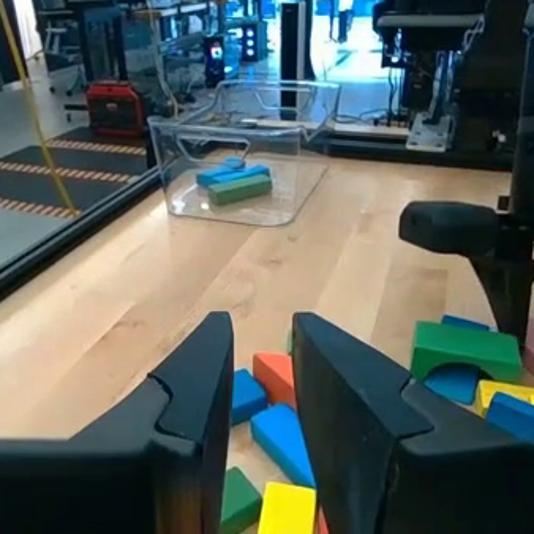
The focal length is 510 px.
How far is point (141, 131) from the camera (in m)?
3.616
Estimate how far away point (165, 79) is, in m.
3.941
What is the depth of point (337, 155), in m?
0.732
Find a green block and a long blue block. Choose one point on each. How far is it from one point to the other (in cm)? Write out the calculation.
Green block: pixel (447, 345), depth ≈ 31.3 cm
Long blue block: pixel (247, 391), depth ≈ 30.9 cm
Gap in the image plane ≈ 12.6 cm
Depth gap = 31.3 - 30.9 = 0.4 cm
Total distance = √(gap in the image plane² + depth gap²) = √(12.6² + 0.4²) = 12.6 cm
